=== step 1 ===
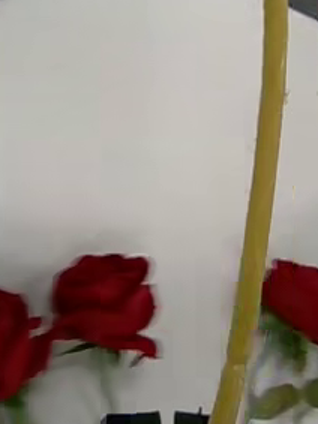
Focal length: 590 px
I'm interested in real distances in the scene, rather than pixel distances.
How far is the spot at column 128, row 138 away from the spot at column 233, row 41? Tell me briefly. ~19.5 cm
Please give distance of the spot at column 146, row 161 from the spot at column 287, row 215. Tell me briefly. Roughly 19.9 cm.
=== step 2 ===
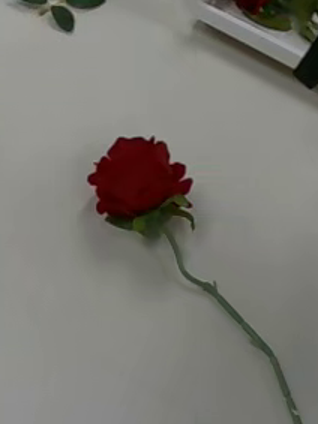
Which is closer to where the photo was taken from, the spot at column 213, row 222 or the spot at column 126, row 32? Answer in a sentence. It looks like the spot at column 213, row 222 is nearer.
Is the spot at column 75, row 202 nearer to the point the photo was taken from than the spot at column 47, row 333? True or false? false
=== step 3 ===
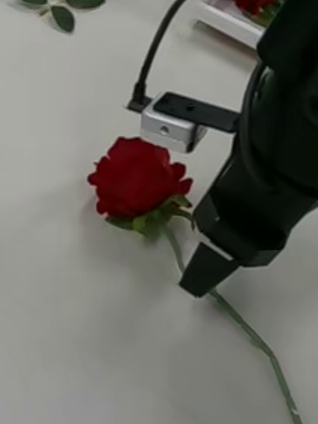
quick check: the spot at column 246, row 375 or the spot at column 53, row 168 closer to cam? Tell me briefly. The closer one is the spot at column 246, row 375.
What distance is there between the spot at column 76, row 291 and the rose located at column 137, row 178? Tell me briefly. I get 10.1 cm.
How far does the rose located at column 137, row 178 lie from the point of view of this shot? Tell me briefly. About 48.8 cm.
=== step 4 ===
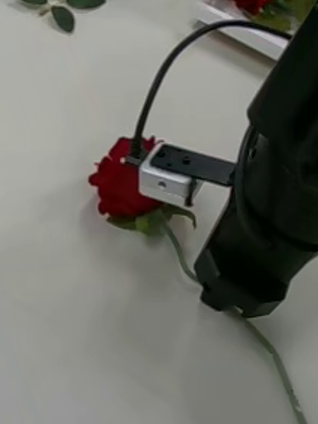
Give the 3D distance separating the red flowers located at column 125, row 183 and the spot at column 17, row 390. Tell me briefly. They're about 17.6 cm apart.
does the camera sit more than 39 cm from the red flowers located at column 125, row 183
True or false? true
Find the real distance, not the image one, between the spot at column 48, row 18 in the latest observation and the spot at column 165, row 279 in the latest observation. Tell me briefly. I'd say 37.0 cm.
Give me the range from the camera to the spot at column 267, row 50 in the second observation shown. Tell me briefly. Depth: 72.3 cm.
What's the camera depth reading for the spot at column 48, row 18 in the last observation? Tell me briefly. Looks like 68.6 cm.
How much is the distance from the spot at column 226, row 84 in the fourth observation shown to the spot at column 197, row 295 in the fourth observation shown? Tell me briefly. Straight line: 30.4 cm.
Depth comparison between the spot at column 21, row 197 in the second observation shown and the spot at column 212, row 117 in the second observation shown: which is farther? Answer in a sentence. That's the spot at column 212, row 117 in the second observation shown.
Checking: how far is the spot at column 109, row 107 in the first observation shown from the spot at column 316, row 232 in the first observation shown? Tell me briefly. Somewhere around 30.7 cm.
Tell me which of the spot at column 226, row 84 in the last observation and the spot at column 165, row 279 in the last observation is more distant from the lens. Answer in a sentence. It's the spot at column 226, row 84 in the last observation.
